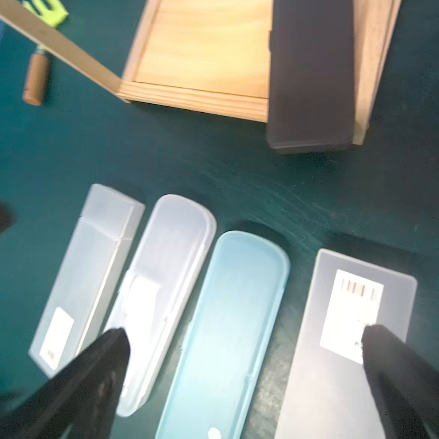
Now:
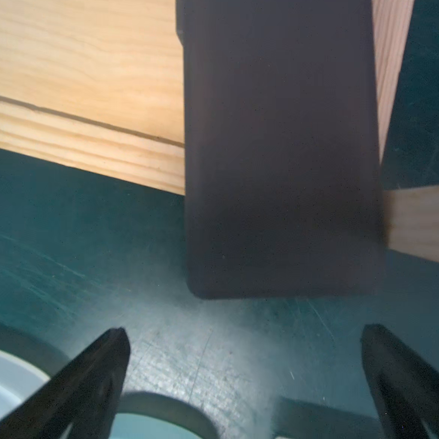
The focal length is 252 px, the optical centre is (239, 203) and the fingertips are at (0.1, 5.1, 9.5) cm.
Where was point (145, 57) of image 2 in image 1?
[258, 63]
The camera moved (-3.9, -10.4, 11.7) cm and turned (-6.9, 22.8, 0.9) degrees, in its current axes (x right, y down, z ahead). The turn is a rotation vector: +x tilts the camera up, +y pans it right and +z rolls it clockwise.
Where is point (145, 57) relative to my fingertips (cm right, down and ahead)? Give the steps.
In image 1: (258, 63)
Lens distortion: small, but non-square pixels can throw off triangulation
Depth by eye ≈ 11.9 cm
Right of the camera ≈ -4.4 cm
Down from the camera ≈ -6.4 cm
Offset = (right, down, depth) − fingertips = (-4.4, -6.4, 11.9) − (0.1, 5.1, 9.5) = (-4.5, -11.5, 2.4) cm
Would the fingertips close on that exact spot? no
